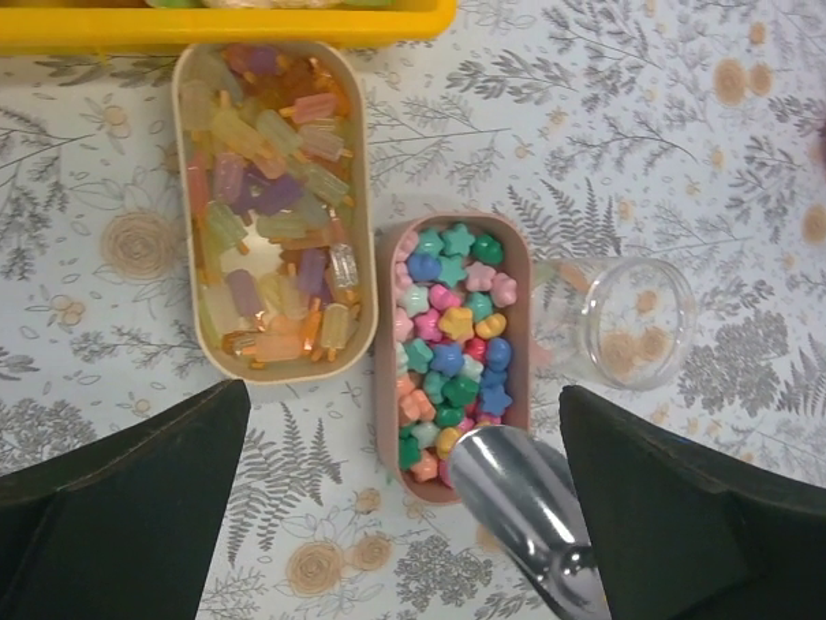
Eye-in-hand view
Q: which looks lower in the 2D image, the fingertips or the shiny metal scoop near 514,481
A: the shiny metal scoop near 514,481
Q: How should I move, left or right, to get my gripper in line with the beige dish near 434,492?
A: right
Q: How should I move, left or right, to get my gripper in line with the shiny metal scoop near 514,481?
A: right
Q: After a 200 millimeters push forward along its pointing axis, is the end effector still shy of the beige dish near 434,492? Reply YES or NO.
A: NO
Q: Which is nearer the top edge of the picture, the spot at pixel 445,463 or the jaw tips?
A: the jaw tips
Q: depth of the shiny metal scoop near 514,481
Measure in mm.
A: 254
